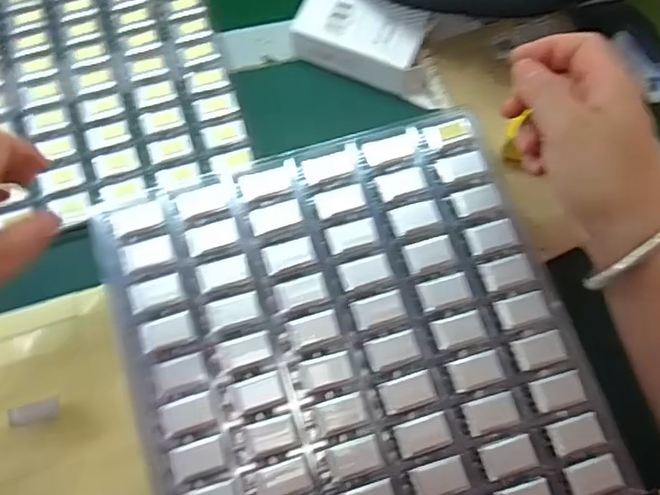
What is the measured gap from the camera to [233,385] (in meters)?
0.33

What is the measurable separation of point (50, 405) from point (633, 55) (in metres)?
0.51

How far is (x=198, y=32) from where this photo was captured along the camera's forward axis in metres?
0.49

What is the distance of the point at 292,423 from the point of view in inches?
12.69

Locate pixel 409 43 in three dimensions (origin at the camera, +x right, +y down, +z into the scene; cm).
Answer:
(6.1, -15.6, 46.8)

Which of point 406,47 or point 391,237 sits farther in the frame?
point 406,47

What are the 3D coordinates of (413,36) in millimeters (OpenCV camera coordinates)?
(64, -161, 470)

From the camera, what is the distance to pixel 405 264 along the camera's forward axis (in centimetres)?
36.4

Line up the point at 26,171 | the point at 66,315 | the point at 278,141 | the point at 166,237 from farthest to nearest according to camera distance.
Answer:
the point at 278,141
the point at 66,315
the point at 166,237
the point at 26,171

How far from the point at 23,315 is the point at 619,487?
0.41 metres

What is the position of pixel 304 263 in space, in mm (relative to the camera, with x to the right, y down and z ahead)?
(-16, 11, 362)

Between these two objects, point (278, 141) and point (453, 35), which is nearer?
point (278, 141)

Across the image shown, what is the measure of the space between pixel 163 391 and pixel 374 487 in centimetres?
13.6

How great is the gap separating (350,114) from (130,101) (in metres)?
0.17

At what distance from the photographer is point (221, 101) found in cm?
47.1

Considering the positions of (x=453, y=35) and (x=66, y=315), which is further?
(x=453, y=35)

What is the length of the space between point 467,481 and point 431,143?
0.22m

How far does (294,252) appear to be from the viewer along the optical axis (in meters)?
0.36

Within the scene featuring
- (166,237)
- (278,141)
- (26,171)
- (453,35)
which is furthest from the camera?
(453,35)

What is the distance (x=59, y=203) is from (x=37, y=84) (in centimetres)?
11.3

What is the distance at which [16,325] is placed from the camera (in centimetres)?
39.9

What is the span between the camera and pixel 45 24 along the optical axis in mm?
498

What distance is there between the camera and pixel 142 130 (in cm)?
45.9
